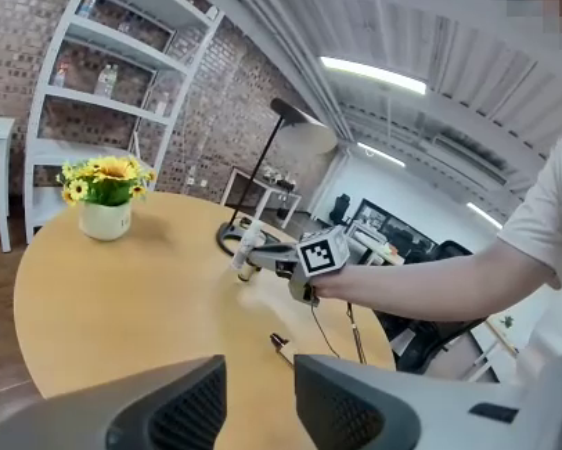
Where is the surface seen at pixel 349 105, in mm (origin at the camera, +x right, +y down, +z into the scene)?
(1599, -2748, 4486)

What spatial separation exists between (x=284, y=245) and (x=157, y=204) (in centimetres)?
49.8

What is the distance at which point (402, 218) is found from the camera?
17.102 ft

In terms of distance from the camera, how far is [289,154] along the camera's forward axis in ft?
14.796

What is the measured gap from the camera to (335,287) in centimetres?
37.9

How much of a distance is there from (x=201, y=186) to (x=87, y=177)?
280.4 centimetres

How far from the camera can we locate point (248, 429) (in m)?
0.192

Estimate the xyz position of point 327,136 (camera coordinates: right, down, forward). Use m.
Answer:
(0.115, -0.219, 0.500)

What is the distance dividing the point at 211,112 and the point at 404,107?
3239 mm

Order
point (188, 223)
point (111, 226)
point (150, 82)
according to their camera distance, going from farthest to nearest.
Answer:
point (150, 82) → point (188, 223) → point (111, 226)

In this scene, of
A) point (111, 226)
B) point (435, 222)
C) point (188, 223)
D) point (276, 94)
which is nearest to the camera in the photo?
point (111, 226)

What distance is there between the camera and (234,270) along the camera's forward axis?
1.743 feet

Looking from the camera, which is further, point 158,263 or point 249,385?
point 158,263

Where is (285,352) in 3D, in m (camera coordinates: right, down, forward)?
(0.013, 0.226, 0.331)

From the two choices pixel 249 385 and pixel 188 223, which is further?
pixel 188 223

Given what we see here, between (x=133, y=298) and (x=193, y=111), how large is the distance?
2589 mm

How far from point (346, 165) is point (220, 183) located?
13.873 feet

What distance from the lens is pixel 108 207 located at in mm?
354

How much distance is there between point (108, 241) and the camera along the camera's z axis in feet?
1.226

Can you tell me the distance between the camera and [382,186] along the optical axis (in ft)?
18.270

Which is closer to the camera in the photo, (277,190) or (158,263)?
(158,263)

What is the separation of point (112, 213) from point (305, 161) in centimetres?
523.2

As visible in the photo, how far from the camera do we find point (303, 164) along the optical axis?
5248 millimetres
